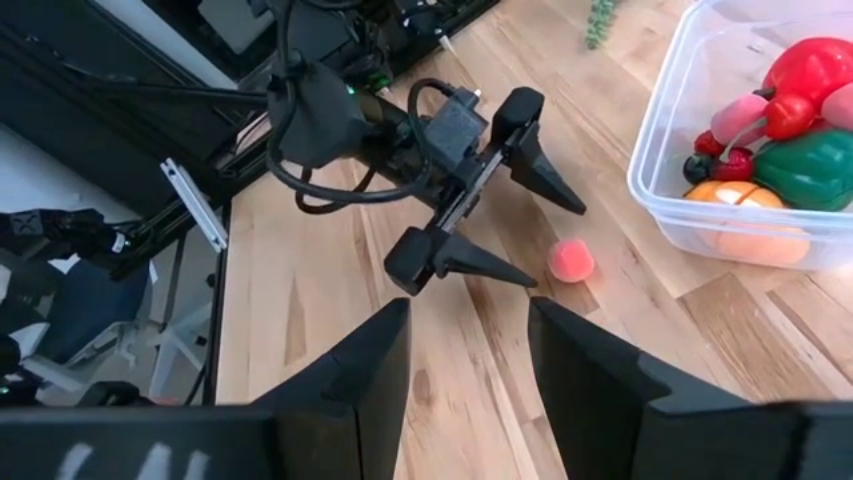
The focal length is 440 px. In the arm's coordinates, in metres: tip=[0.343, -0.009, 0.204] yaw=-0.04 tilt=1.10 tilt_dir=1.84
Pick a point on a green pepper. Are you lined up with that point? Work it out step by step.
Green pepper: at (804, 166)
Spot straight below the gripper: (638, 463)
Gap right in the picture ≈ 0.135 m
Gap up in the picture ≈ 0.134 m
Picture right, in the arm's axes = (cos(yaw), sin(yaw)) = (cos(-0.04), sin(-0.04)) = (0.999, -0.040)
Picture up, in the arm's axes = (-sin(yaw), cos(yaw)) = (0.040, 0.999)
Move = gap right × picture right + gap up × picture up = 0.135 × (0.999, -0.040) + 0.134 × (0.040, 0.999) = (0.140, 0.128) m
New position = tip + move = (0.343, -0.009) + (0.140, 0.128) = (0.483, 0.119) m
Distance to move = √(0.140² + 0.128²) = 0.190 m
Lined up (within 0.02 m)? 0.190 ≥ 0.02, so no
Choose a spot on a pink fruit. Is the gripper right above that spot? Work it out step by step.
Pink fruit: at (741, 114)
Spot straight below the gripper: (638, 463)
Gap right in the picture ≈ 0.122 m
Gap up in the picture ≈ 0.183 m
Picture right, in the arm's axes = (cos(yaw), sin(yaw)) = (cos(-0.04), sin(-0.04)) = (0.999, -0.040)
Picture up, in the arm's axes = (-sin(yaw), cos(yaw)) = (0.040, 0.999)
Move = gap right × picture right + gap up × picture up = 0.122 × (0.999, -0.040) + 0.183 × (0.040, 0.999) = (0.129, 0.178) m
New position = tip + move = (0.343, -0.009) + (0.129, 0.178) = (0.472, 0.169) m
Distance to move = √(0.129² + 0.178²) = 0.220 m
Lined up (within 0.02 m)? 0.220 ≥ 0.02, so no
